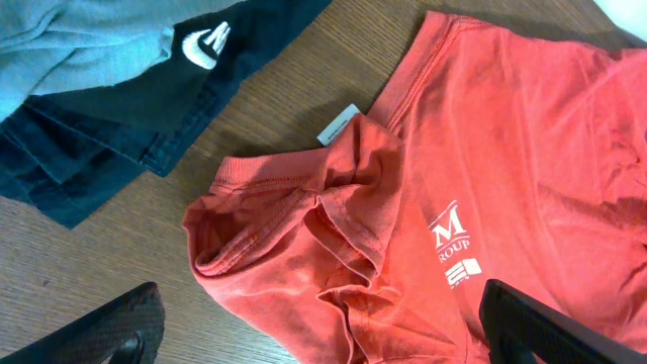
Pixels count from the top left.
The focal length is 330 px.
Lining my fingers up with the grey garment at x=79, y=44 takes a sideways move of 85 mm to the left.
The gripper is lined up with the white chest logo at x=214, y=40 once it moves 49 mm to the left and 64 mm up.
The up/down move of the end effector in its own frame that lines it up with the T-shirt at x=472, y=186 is 42 mm down.
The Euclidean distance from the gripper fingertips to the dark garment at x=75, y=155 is 140 mm.
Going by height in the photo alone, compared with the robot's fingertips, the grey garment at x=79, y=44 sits higher.
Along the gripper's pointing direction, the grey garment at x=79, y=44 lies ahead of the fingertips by 52 mm.
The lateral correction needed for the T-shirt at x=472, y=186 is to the right.
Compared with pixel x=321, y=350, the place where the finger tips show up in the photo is higher.
